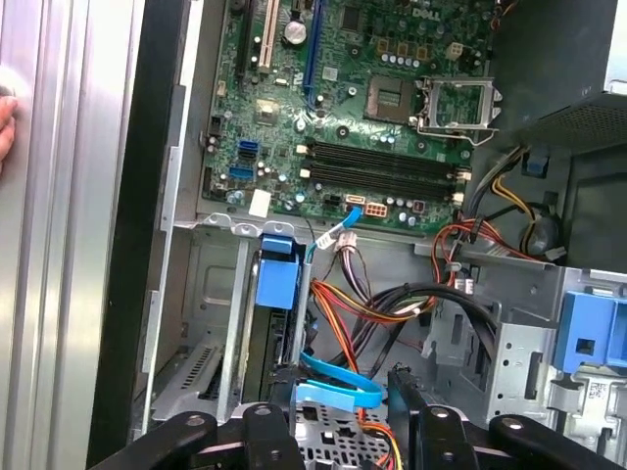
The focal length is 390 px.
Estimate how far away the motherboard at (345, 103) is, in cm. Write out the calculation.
Actual size ≈ 24.9 cm
Edge pixels: (215, 87), (488, 121)
Size in the image = √((488 - 215)² + (121 - 87)²) = 275 px
Depth = focal length × actual size / size in the image = 390 × 24.9 / 275 = 35.3 cm
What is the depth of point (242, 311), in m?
0.229
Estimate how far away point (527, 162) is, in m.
0.387
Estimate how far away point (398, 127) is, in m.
0.368
